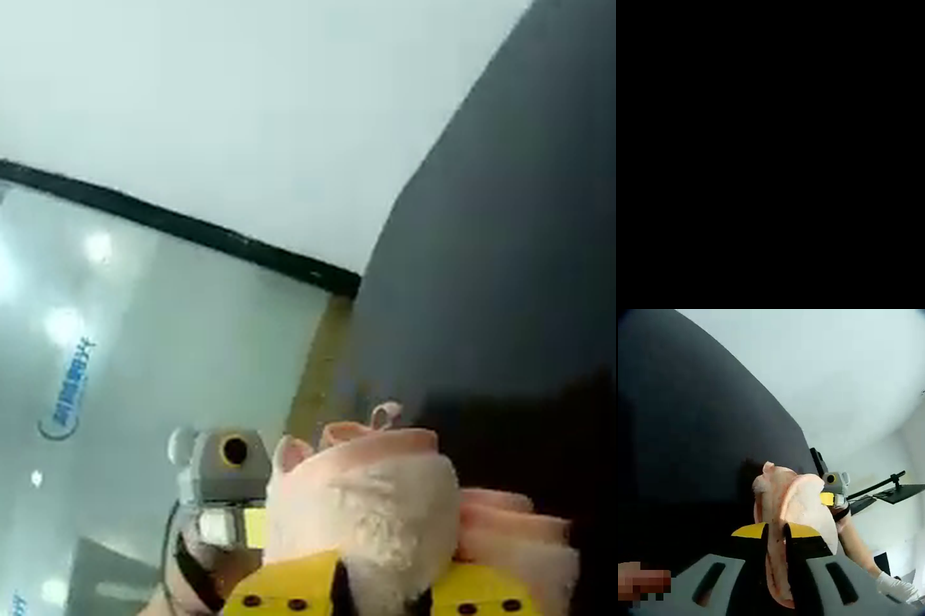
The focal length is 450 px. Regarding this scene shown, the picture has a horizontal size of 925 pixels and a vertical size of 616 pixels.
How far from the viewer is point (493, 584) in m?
0.08

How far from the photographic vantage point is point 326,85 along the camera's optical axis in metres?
0.51

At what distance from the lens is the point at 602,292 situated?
0.11 m

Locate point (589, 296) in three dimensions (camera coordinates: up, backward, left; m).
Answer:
(0.005, -0.114, -0.083)

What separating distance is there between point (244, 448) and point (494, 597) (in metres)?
0.30

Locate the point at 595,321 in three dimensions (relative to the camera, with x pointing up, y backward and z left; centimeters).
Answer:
(-0.3, -10.7, -8.1)

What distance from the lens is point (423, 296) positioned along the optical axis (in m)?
0.32

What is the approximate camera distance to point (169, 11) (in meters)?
0.45

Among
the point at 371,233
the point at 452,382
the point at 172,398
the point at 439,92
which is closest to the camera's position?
the point at 452,382

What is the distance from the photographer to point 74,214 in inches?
39.59

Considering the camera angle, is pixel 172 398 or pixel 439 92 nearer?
pixel 439 92

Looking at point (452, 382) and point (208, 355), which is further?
point (208, 355)

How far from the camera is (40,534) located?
2.620 ft

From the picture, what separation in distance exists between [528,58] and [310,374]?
32.64 inches

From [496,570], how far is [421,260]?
0.30 m

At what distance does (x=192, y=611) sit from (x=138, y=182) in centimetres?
84.5

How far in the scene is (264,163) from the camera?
0.72 meters

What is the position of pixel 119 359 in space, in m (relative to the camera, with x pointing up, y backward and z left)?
(-0.106, -0.934, 0.427)

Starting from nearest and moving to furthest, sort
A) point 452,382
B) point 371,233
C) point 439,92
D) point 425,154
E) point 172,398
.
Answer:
point 452,382, point 439,92, point 425,154, point 371,233, point 172,398

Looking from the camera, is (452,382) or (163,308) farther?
(163,308)

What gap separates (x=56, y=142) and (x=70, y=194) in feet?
0.58

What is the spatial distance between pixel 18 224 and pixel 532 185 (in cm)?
119.3

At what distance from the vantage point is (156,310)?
38.44 inches
